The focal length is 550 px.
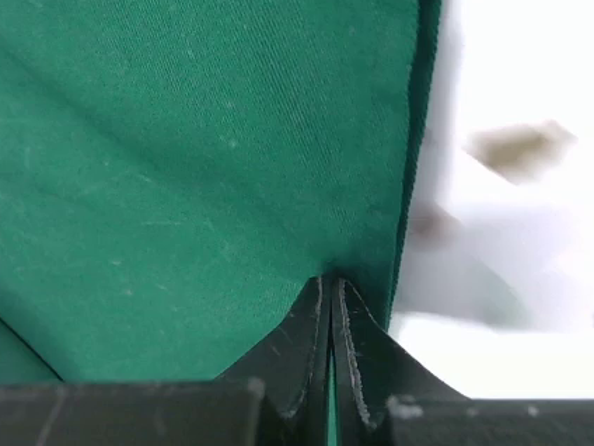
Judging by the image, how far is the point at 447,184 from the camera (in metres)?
0.12

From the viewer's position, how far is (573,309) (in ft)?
0.39

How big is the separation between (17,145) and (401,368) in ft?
0.48

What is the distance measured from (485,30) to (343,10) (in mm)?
28

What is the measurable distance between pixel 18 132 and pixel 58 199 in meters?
0.02

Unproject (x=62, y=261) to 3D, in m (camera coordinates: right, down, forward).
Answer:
(-0.082, 0.014, 0.199)

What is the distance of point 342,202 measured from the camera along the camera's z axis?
0.423 feet

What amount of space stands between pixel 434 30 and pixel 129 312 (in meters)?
0.14

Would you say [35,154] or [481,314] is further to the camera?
[35,154]

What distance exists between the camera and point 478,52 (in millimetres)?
100

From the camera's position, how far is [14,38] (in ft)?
0.49

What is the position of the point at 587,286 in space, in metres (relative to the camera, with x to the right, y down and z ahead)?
(0.063, 0.014, 0.115)

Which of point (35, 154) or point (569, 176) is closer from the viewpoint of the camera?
point (569, 176)

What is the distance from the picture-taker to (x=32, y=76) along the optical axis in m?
0.16

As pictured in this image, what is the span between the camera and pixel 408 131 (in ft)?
0.38

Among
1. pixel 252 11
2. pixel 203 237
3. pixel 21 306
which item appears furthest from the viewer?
pixel 21 306

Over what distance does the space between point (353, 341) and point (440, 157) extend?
44mm

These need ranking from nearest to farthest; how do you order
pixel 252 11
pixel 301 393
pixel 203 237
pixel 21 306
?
pixel 301 393 < pixel 252 11 < pixel 203 237 < pixel 21 306

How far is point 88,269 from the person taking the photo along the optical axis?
7.66 inches

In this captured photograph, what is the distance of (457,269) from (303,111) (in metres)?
0.05

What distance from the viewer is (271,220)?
0.467 feet

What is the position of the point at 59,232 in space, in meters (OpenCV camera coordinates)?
(-0.080, 0.003, 0.191)

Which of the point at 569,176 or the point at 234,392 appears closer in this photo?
the point at 234,392
